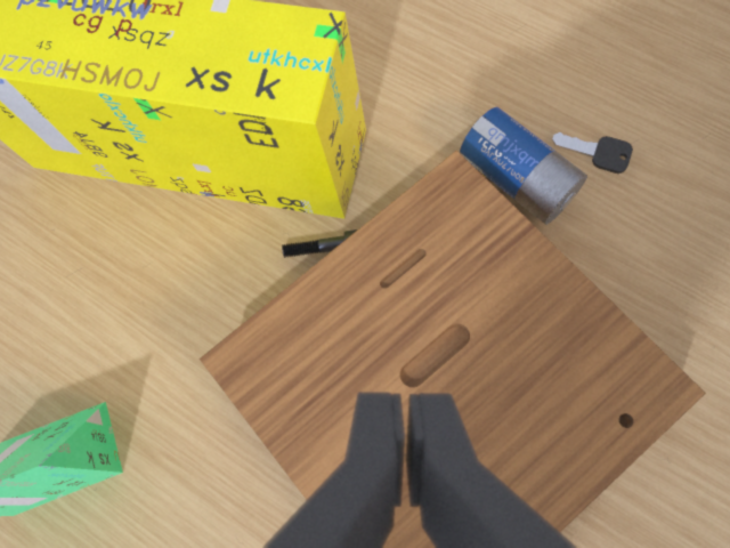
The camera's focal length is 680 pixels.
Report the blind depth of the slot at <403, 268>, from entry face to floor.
5 millimetres.
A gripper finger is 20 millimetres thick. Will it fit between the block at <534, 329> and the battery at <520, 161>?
No.
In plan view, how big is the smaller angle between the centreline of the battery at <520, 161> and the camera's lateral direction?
45 degrees.
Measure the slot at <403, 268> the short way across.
5 millimetres.
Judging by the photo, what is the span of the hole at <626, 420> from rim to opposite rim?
6 millimetres.
